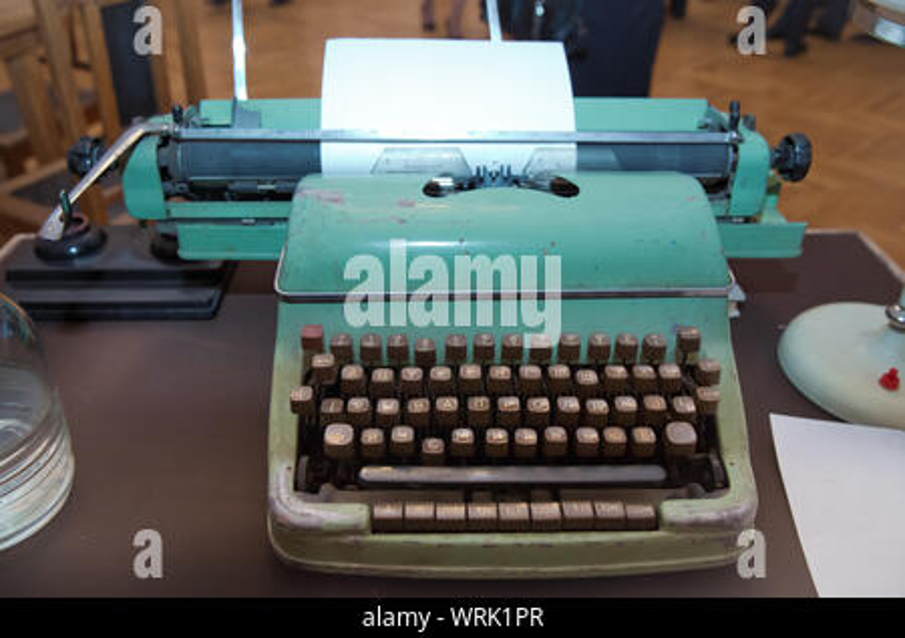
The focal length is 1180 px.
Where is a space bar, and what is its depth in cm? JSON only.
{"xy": [515, 477], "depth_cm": 80.3}
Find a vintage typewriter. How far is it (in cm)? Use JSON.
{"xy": [501, 383], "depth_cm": 82.6}
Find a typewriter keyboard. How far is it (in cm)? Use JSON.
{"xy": [507, 427], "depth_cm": 83.0}
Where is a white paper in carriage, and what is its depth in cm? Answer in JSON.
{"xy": [445, 105], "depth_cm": 94.5}
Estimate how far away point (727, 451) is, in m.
0.823
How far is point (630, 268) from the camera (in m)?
0.861
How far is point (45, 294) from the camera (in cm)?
103.9
